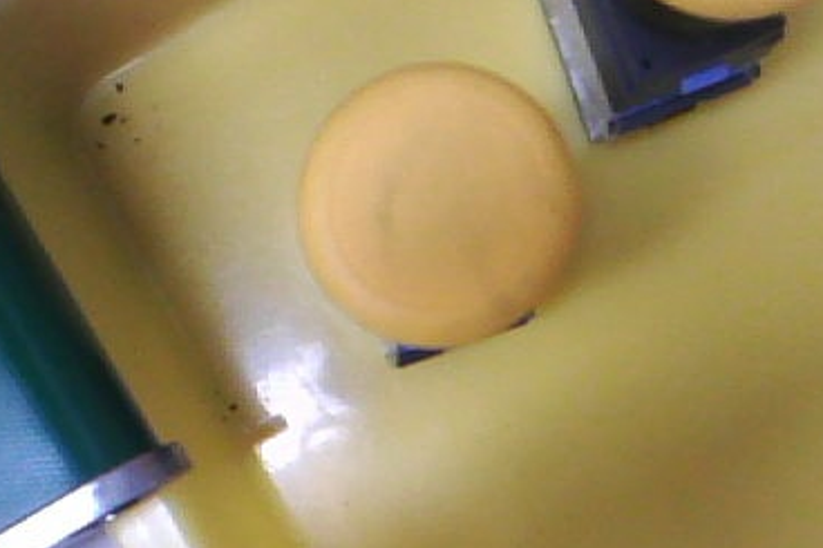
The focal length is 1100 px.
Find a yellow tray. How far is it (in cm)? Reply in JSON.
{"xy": [777, 455], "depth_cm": 22.1}
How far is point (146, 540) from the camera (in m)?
0.200
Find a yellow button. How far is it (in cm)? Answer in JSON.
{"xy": [439, 204], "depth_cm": 14.8}
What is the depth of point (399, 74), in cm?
15.0
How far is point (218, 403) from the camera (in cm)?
22.5
